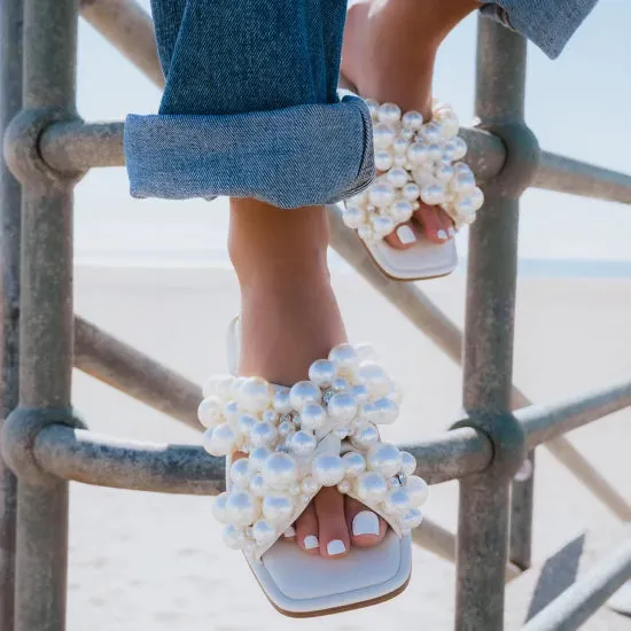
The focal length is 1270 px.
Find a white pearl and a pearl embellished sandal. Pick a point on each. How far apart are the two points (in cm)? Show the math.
White pearl: at (279, 470), depth ≈ 74.5 cm
Pearl embellished sandal: at (306, 465), depth ≈ 76.2 cm
Gap across the image ≈ 1.6 cm
Depth gap = 76.2 - 74.5 = 1.7 cm
Distance = sqrt(gap across the image^2 + depth gap^2) = sqrt(1.6^2 + 1.7^2) = 2.3 cm
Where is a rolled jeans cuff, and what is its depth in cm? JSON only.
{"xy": [254, 155], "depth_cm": 70.4}
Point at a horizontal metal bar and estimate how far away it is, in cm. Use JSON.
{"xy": [199, 466], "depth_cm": 86.0}
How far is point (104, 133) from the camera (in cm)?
86.9
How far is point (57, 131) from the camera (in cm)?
91.0
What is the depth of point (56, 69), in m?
0.930
